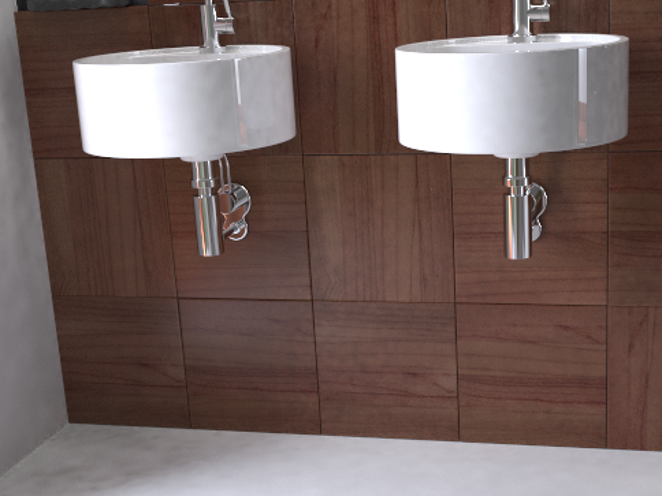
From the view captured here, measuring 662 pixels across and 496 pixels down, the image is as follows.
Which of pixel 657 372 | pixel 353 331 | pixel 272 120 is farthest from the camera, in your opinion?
pixel 353 331

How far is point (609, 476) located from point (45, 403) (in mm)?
1280

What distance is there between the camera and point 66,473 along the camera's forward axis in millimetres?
2599

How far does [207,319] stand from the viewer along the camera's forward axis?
2.72m

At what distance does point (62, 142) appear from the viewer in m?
2.72

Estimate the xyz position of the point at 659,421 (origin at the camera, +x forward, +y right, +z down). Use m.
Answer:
(2.50, 0.69, 0.36)

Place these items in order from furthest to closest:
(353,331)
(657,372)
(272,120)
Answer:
(353,331), (657,372), (272,120)

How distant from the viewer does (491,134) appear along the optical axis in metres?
2.03

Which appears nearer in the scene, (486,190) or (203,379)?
(486,190)

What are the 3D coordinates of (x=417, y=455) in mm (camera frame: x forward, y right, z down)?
(2572, 186, 445)

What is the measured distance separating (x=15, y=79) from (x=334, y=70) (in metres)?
0.71

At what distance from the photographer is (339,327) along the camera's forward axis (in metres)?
2.64

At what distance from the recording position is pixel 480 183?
8.14 ft

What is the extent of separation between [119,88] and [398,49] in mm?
502

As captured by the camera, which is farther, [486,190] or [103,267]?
[103,267]

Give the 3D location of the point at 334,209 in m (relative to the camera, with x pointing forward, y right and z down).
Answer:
(2.58, 0.01, -0.08)

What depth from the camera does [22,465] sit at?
2659 mm

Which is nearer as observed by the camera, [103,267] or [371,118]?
[371,118]

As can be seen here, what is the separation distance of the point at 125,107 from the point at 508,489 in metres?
1.04

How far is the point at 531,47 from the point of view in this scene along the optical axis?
91.0 inches

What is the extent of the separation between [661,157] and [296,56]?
0.77m

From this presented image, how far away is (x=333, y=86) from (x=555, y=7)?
48 cm

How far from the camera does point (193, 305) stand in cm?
273
